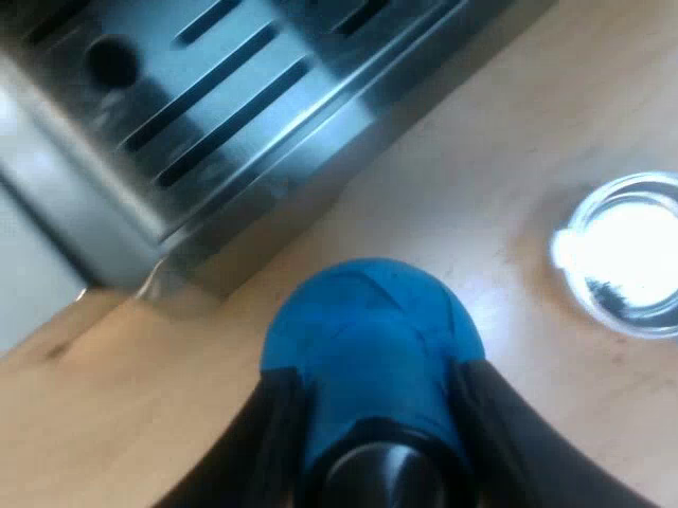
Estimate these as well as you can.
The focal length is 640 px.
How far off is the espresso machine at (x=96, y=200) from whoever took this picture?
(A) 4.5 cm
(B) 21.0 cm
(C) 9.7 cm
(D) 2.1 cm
B

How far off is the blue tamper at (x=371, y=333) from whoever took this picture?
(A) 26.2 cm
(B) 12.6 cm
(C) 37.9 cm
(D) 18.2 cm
B

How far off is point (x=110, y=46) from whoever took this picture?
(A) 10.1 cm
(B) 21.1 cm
B

